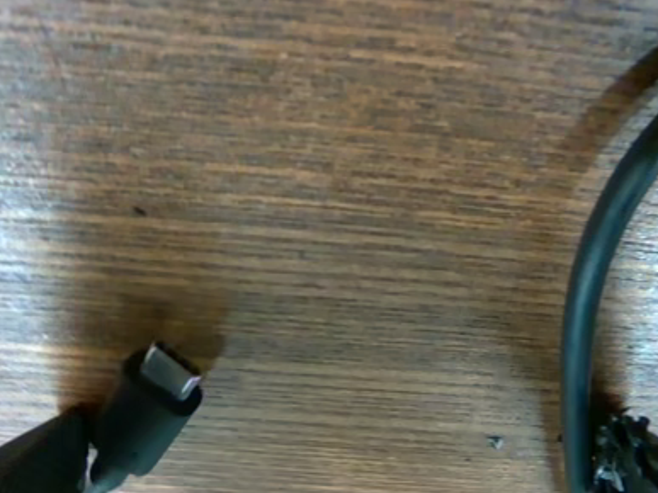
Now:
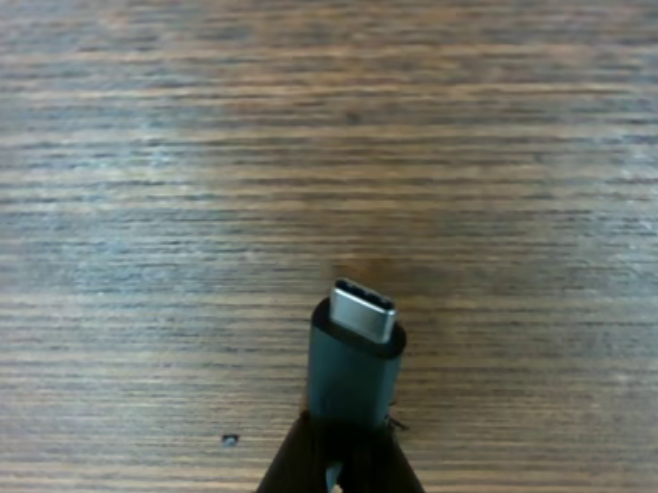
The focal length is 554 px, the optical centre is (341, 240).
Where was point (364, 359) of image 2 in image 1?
[161, 413]
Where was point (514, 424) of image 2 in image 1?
[323, 470]
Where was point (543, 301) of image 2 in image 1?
[328, 369]
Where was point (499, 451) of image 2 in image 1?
out of view
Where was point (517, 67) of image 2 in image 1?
[271, 184]
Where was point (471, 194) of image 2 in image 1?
[250, 279]
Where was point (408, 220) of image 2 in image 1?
[199, 295]
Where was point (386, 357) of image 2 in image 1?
[179, 414]
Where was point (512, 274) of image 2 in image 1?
[297, 345]
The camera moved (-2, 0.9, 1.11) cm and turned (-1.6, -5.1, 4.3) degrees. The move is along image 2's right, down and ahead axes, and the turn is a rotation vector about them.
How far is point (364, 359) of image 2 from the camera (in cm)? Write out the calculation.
In image 1: (161, 413)
Lens distortion: small
Corrected for the turn = (161, 413) rotated by (1.6, 5.1, -4.3) degrees = (228, 403)
Shift in x = 228 − 364 = -136 px
Pixels from centre = 228 − 341 = -113 px
Depth = (focal length × move right − pixels from centre × move ahead) ÷ shift = (554 × (-2) − (-113) × 1.11) ÷ (-136) = (-1108 − (-125.43)) ÷ (-136) = -982.57 ÷ (-136) = 7.2 cm
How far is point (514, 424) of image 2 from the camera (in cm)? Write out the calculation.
In image 1: (323, 470)
Lens distortion: small
Corrected for the turn = (323, 470) rotated by (1.6, 5.1, -4.3) degrees = (389, 451)
Shift in x = 389 − 514 = -125 px
Pixels from centre = 389 − 341 = 48 px
Depth = (focal length × move right − pixels from centre × move ahead) ÷ shift = (554 × (-2) − 48 × 1.11) ÷ (-125) = (-1108 − 53.28) ÷ (-125) = -1161.28 ÷ (-125) = 9.3 cm
